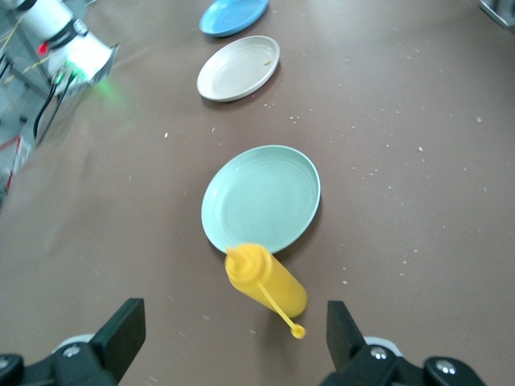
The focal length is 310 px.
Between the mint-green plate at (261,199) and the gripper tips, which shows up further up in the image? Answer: the mint-green plate at (261,199)
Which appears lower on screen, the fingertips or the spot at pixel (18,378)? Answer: the spot at pixel (18,378)
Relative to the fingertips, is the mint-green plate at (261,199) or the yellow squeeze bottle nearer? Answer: the yellow squeeze bottle
